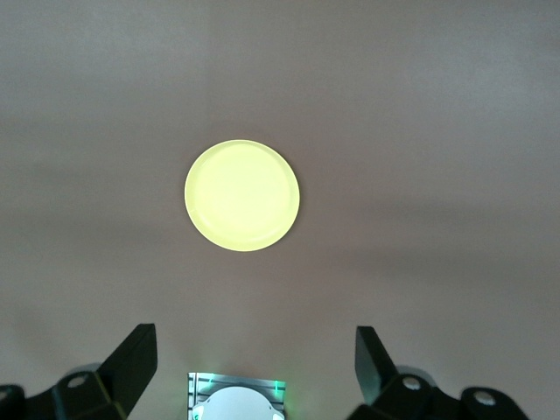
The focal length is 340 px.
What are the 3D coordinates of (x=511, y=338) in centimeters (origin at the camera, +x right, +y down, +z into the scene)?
(42.6, 23.6, 62.3)

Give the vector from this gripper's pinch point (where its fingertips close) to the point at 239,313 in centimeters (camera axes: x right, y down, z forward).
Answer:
(-6.9, 13.0, 46.3)

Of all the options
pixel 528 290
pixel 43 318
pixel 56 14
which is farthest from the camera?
pixel 43 318

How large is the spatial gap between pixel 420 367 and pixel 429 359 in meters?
0.023

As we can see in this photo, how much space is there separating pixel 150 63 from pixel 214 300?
411mm

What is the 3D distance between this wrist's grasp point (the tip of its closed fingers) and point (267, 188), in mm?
403

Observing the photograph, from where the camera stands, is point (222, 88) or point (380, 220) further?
point (380, 220)

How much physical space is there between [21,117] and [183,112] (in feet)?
0.864

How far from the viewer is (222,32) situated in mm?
496

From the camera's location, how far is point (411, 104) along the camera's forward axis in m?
0.515

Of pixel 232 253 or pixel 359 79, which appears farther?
pixel 232 253

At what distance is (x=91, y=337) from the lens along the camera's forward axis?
652mm

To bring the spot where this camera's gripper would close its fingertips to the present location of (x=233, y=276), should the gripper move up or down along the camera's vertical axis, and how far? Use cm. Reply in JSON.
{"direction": "down", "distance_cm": 5.8}

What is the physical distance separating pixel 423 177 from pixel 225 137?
324mm

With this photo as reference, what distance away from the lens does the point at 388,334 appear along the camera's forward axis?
630 mm

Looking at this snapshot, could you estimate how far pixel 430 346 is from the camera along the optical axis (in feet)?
2.080

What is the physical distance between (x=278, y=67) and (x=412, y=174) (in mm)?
269

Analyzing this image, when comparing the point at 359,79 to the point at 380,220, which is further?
the point at 380,220

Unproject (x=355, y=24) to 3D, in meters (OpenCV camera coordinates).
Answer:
(0.106, -0.270, 0.487)

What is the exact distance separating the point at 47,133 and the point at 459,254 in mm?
717

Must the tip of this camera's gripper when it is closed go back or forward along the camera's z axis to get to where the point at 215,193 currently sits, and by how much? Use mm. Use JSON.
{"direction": "forward", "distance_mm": 395}

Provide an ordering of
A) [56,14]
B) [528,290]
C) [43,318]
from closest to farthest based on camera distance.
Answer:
[56,14] < [528,290] < [43,318]

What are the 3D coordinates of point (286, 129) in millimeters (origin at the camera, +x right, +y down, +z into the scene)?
(7, -129, 532)

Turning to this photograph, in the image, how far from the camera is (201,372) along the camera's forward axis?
0.668 m

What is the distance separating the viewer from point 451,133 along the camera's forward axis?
0.525 metres

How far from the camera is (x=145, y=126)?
537mm

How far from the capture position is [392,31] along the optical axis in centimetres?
48.8
